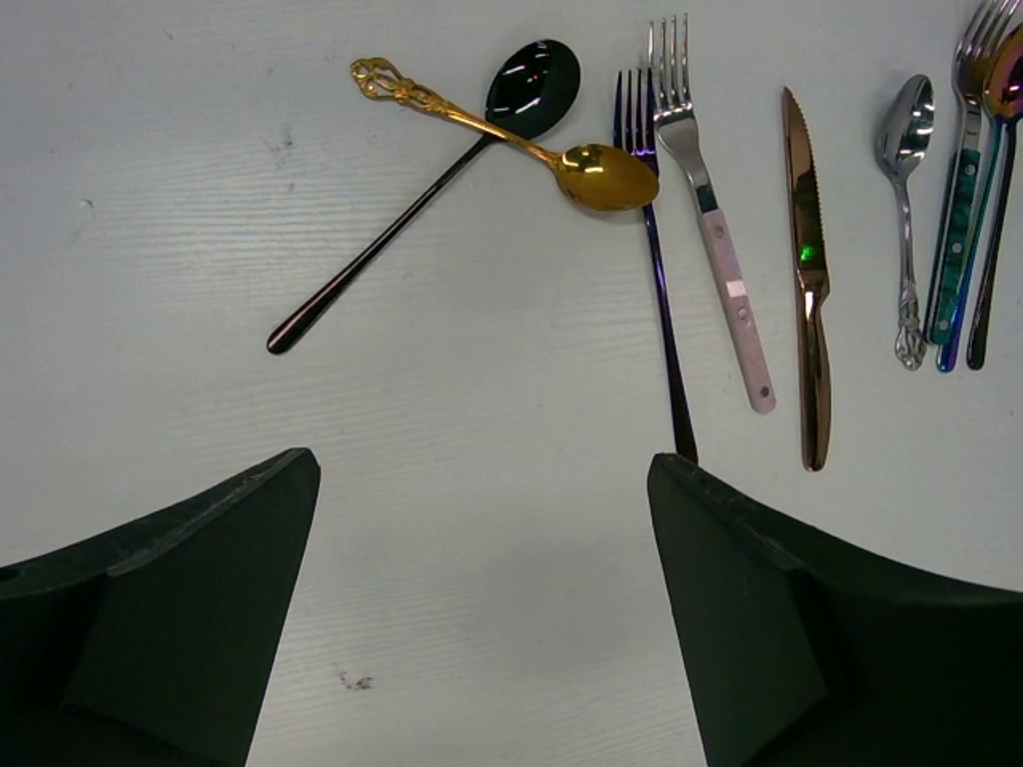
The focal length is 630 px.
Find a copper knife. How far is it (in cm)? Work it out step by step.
Position in the image: (804, 203)
Opposite edges: (801, 113), (821, 467)
Apparent size = sqrt((821 - 801)^2 + (467 - 113)^2) = 355 px
Physical size: about 20.0 cm
Distance from the camera = focal length * physical size / apparent size = 630 * 20.0 / 355 = 35.5 cm
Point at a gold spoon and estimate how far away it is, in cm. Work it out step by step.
Position in the image: (598, 176)
Opposite edges: (358, 84), (653, 197)
Apparent size = sqrt((653 - 358)^2 + (197 - 84)^2) = 316 px
Physical size: about 15.7 cm
Distance from the camera = focal length * physical size / apparent size = 630 * 15.7 / 316 = 31.3 cm
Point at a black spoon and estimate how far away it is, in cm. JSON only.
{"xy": [534, 88], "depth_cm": 30.4}
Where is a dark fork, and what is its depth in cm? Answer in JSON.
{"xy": [636, 127], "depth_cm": 32.8}
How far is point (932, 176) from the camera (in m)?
0.366
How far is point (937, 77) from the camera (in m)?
0.364
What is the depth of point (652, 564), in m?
0.342
